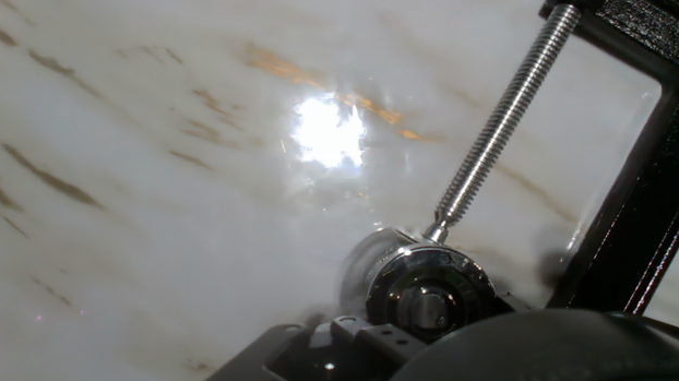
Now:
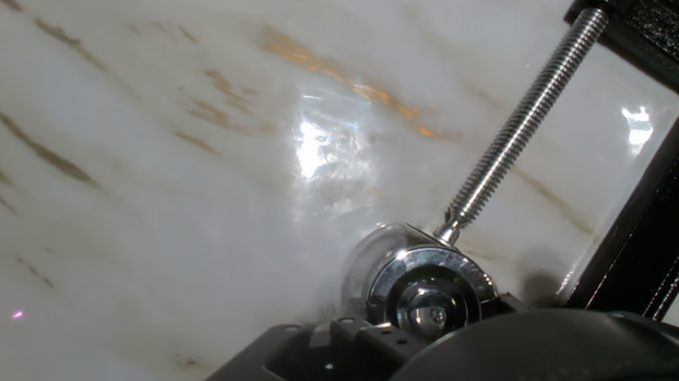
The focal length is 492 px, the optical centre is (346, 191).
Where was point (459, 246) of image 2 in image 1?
[449, 243]
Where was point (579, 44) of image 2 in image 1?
[552, 40]
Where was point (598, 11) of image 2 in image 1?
[570, 7]
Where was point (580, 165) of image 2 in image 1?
[562, 157]
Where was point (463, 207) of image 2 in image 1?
[450, 208]
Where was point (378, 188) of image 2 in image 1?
[367, 192]
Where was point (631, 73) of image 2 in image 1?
[609, 63]
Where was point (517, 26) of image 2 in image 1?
[494, 25]
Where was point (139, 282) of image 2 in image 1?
[147, 295]
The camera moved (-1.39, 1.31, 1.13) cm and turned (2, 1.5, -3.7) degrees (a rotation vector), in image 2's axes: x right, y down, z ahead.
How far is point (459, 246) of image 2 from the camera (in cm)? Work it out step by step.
Same point in image 1: (449, 243)
Lens distortion: small
Without the rotation = (449, 243) rotated by (-2, -1.5, 3.7) degrees = (432, 266)
Disparity in x = 432 − 459 = -27 px
Pixels from centre = 432 − 346 = 86 px
Depth = (focal length × move right − pixels from centre × move ahead) / disparity = (492 × (-1.39) − 86 × 1.13) / (-27) = (-683.88 − 97.18) / (-27) = -781.06 / (-27) = 28.9 cm
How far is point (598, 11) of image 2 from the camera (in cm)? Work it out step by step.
Same point in image 1: (570, 7)
Lens distortion: small
Without the rotation = (570, 7) rotated by (-2, -1.5, 3.7) degrees = (563, 42)
Disparity in x = 563 − 598 = -35 px
Pixels from centre = 563 − 346 = 217 px
Depth = (focal length × move right − pixels from centre × move ahead) / disparity = (492 × (-1.39) − 217 × 1.13) / (-35) = (-683.88 − 245.21) / (-35) = -929.09 / (-35) = 26.5 cm
